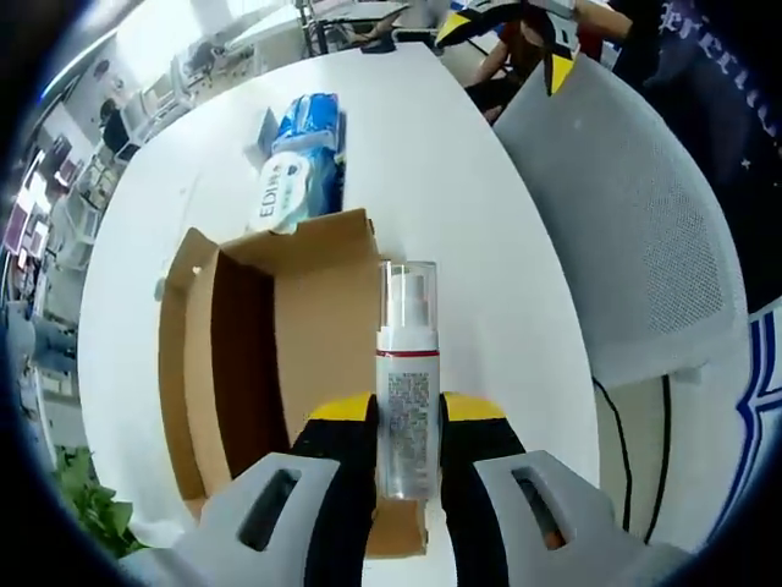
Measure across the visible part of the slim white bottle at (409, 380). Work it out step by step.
True span ≈ 2.7 cm
Edge pixels: (376, 380), (439, 380)
Span in pixels = 439 - 376 = 63 px
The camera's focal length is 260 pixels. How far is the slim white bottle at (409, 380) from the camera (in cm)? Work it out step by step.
Depth = focal length · true span / span in pixels = 260 · 2.7 / 63 = 11.1 cm
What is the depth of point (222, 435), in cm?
14.7
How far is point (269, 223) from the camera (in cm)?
24.2
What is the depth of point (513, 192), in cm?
32.1
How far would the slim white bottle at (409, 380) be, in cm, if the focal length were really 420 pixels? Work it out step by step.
Depth = focal length · true span / span in pixels = 420 · 2.7 / 63 = 18.0 cm
